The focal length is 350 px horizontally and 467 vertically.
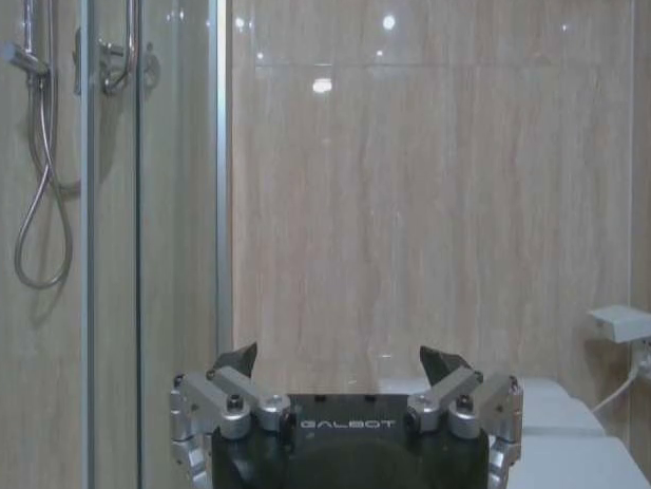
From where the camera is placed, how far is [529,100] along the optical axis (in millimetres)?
898

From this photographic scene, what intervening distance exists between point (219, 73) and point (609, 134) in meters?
1.020

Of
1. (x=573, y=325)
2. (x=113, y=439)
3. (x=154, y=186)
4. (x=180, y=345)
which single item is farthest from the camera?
(x=573, y=325)

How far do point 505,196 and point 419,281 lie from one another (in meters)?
0.281

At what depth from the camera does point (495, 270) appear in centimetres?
87.6

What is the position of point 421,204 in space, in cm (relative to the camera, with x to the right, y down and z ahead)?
(25.0, -8.0, 89.7)

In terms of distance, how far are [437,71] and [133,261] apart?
80.0 cm

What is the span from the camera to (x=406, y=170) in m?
0.902

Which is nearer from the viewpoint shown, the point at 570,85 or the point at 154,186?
the point at 154,186

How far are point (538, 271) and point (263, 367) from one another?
0.731m

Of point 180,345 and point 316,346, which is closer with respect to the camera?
point 180,345

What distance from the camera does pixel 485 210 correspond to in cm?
88.7

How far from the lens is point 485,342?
34.02 inches

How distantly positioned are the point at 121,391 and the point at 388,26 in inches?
34.12

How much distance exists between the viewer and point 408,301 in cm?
88.2

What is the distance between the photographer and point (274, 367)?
34.53 inches

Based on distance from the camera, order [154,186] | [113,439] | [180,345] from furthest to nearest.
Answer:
[180,345] > [154,186] > [113,439]

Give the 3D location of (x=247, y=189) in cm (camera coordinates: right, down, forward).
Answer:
(-21.3, -11.1, 91.3)

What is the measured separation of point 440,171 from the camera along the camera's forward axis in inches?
35.36

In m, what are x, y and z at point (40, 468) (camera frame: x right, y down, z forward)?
(-0.716, 0.421, 0.845)

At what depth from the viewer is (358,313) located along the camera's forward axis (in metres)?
0.882

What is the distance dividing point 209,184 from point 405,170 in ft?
1.655

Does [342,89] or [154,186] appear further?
[342,89]
